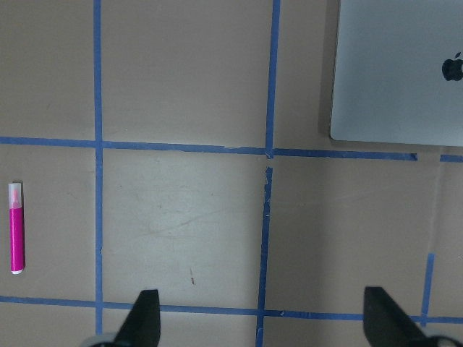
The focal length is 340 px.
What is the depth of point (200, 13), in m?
0.449
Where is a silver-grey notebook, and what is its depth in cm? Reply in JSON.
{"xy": [398, 73], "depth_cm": 44.6}
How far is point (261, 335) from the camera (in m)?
0.504
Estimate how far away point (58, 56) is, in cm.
45.9
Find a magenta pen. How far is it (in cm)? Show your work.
Pixel: (17, 227)
Endpoints: (15, 182), (18, 273)
Apparent span = sqrt((18 - 15)^2 + (273 - 182)^2) = 91 px
Actual span ≈ 13.4 cm
Depth = focal length * actual span / apparent span = 340 * 13.4 / 91 = 50.1 cm
